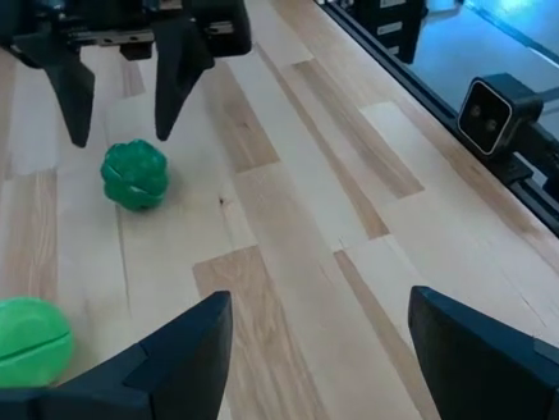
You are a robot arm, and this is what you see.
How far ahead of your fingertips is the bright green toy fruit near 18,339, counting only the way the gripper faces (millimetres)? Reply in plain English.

In the pointing direction, the distance still to close between the jaws and the bright green toy fruit near 18,339 is 80 millimetres.

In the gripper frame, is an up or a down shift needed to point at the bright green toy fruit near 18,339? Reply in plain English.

In the gripper's frame, pointing straight at the bright green toy fruit near 18,339 requires the gripper to move down.

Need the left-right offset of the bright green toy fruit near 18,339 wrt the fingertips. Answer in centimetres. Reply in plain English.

I need to move sideways to line up with the bright green toy fruit near 18,339, and the move is 14.3 centimetres to the left.

